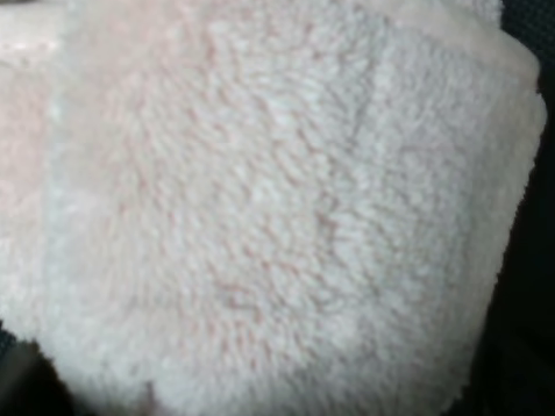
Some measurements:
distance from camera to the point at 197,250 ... 8 cm.
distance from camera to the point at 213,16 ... 8 cm.
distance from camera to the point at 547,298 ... 17 cm.
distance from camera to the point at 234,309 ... 9 cm.
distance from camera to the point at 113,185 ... 9 cm.
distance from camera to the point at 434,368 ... 10 cm.
